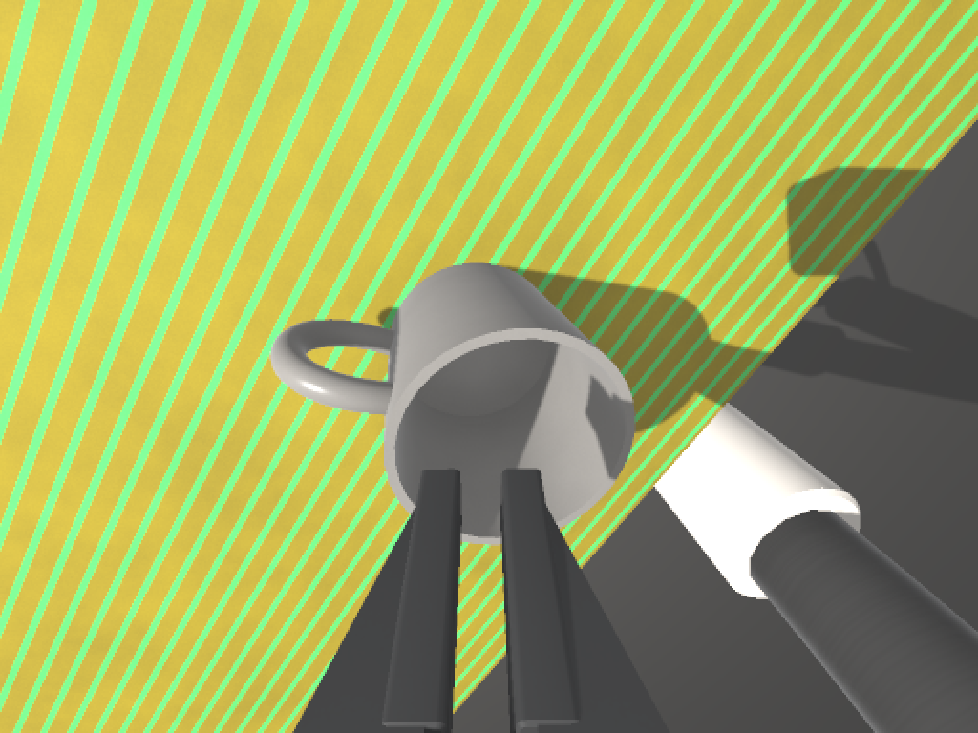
What's the planar correction from the current tool axis to the surface at <581, 182>? Use cm. Don't use digits.
Answer:
Four centimetres right / five centimetres up.
How much reach is still needed along the approach axis to get level with the mug at <478, 394>? Use cm. Don't use digits.
Answer:
Eleven centimetres.
What's the left-right and up-down distance between where the gripper is pointing and the surface at <262, 134>? Use cm. Don't use digits.
Answer:
Seven centimetres left / six centimetres up.
If the gripper were to line up with the surface at <35, 468>, would it shift left or right?
Answer:
Left.
Is the gripper lined up with the mug at <478, 394> to within 1.7 centimetres? Write 1 for yes and 0 for no.
Answer:
0
